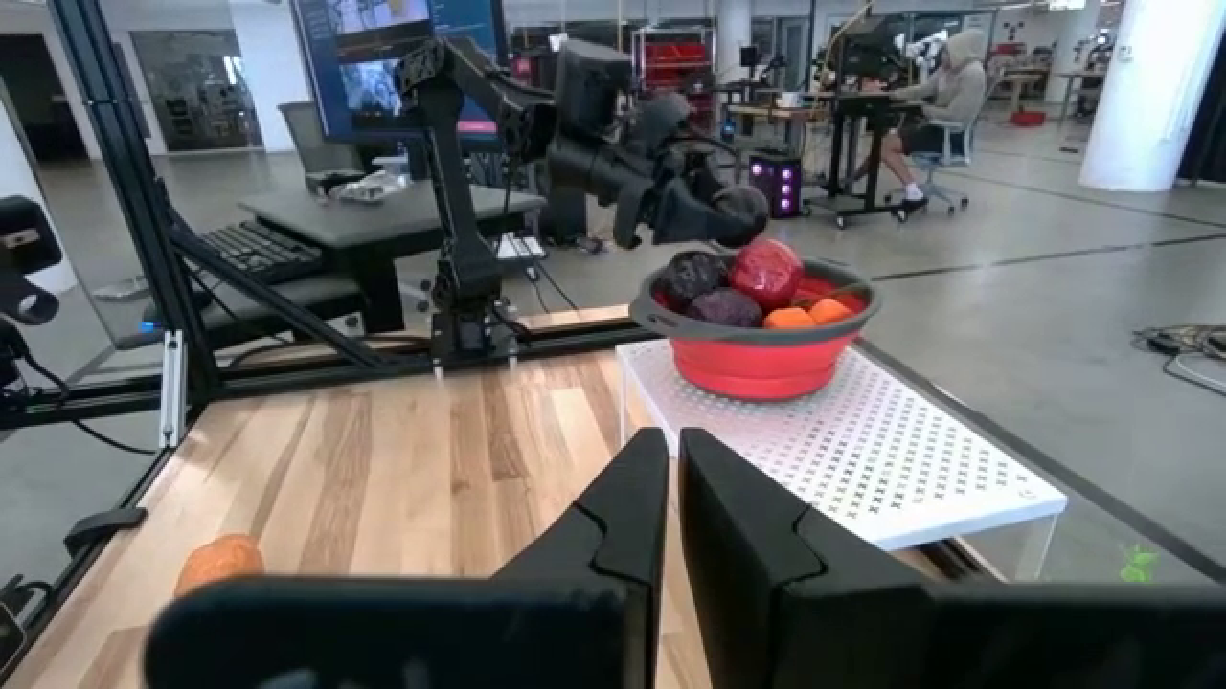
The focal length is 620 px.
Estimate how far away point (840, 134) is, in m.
4.702
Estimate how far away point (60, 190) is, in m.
4.828
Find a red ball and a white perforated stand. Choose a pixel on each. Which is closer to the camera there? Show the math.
Red ball: pixel (769, 268), depth ≈ 51.4 cm
White perforated stand: pixel (857, 446), depth ≈ 45.3 cm
Comparison: 45.3 < 51.4
Closer: white perforated stand
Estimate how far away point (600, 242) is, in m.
4.520
